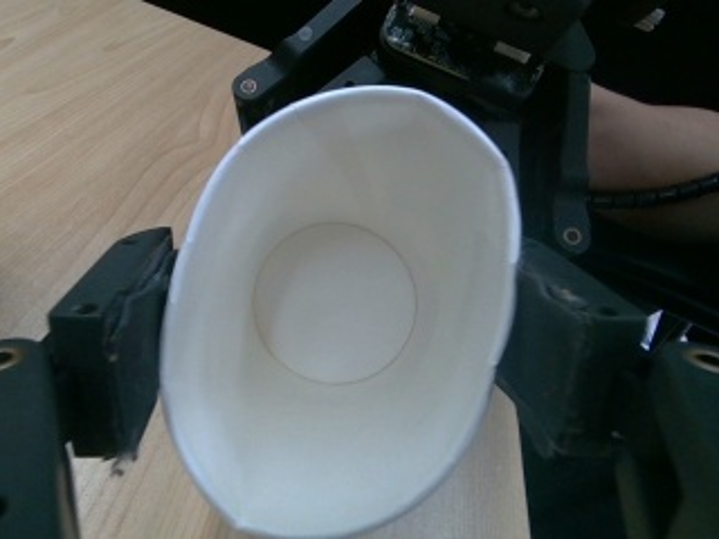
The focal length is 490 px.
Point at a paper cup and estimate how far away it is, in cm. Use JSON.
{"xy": [338, 311], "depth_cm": 12.9}
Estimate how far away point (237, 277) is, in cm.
11.2
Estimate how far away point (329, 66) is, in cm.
15.5
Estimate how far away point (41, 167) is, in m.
0.27
